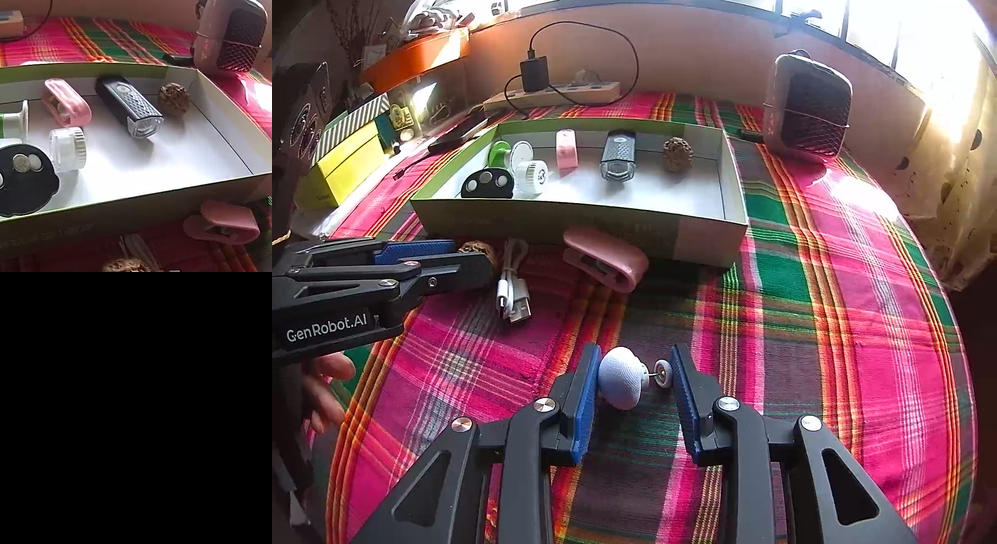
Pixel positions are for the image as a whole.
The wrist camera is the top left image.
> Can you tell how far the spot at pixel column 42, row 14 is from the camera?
471 millimetres
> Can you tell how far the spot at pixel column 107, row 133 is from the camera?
218 millimetres
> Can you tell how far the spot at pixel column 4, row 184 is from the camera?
133 millimetres
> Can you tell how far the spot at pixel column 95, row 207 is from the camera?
119 millimetres
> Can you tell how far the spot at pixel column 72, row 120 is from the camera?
197 millimetres
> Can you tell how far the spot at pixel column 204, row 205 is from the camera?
151 millimetres
